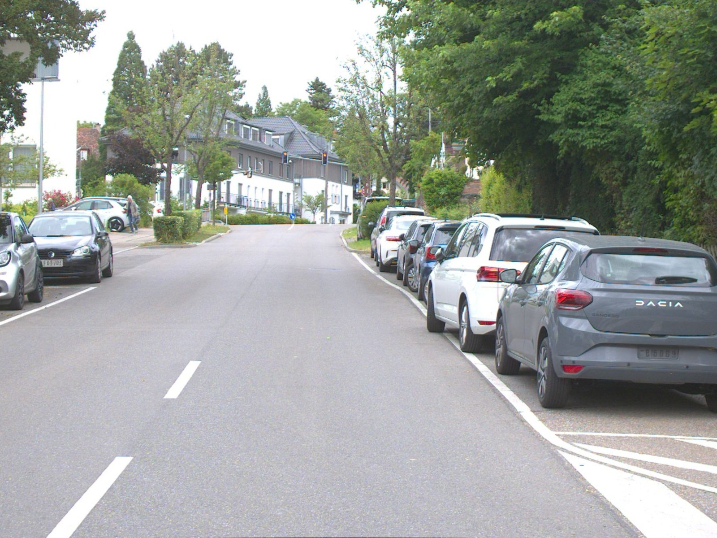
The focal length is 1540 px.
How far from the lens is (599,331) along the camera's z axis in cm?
1294

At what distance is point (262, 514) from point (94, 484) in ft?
4.22

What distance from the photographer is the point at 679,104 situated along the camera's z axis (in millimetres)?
21475

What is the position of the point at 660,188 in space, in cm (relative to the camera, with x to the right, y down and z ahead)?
(502, -132, 2560)

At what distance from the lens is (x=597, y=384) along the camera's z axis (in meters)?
13.6

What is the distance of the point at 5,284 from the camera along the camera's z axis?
2148 centimetres

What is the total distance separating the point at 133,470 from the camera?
985 cm

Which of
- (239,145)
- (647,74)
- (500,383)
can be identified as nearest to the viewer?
(500,383)

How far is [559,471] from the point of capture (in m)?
10.4

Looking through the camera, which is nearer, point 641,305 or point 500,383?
point 641,305

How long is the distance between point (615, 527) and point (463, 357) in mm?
9185

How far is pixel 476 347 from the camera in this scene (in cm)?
1821

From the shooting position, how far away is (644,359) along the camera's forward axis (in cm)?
1305

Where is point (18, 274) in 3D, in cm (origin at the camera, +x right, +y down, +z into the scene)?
(-522, 8, 2349)

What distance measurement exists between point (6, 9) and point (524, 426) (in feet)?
50.0

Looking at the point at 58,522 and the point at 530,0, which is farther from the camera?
the point at 530,0

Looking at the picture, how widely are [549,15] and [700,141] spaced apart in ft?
23.3

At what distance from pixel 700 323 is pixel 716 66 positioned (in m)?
7.89

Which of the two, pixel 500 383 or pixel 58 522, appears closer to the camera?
pixel 58 522

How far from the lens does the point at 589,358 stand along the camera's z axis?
42.5ft

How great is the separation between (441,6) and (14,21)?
8218 mm

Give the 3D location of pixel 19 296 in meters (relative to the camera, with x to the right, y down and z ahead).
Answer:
(-5.17, 0.41, 23.33)

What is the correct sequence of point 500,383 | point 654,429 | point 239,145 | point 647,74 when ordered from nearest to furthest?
point 654,429 → point 500,383 → point 647,74 → point 239,145
